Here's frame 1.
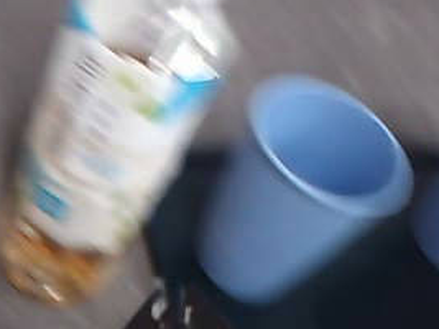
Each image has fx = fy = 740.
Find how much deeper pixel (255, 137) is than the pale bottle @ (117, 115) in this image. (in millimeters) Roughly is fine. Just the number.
74
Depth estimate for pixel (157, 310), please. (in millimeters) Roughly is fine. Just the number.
114
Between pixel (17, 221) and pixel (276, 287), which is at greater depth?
pixel (276, 287)
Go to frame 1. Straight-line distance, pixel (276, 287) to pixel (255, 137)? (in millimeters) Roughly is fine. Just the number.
104
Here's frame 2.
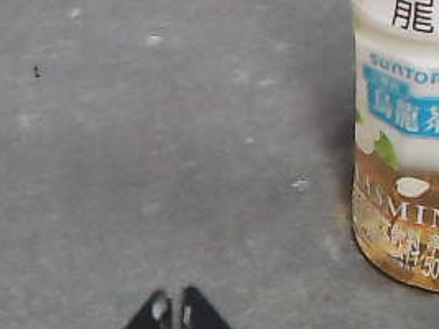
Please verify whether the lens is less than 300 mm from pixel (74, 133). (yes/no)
no
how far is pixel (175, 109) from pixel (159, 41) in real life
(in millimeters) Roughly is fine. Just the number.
82
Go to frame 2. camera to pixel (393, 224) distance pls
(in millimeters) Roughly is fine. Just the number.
269
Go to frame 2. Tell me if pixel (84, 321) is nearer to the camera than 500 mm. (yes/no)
yes
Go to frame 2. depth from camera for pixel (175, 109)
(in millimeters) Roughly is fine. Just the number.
395
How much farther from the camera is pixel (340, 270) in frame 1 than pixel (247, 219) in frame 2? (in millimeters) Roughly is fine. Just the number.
148
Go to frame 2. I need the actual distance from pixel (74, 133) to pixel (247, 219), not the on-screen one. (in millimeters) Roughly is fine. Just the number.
117
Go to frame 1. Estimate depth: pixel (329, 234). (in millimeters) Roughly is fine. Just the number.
364
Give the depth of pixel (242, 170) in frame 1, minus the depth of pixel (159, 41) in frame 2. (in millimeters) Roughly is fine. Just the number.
-95
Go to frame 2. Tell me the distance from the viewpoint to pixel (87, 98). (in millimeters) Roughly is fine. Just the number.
415
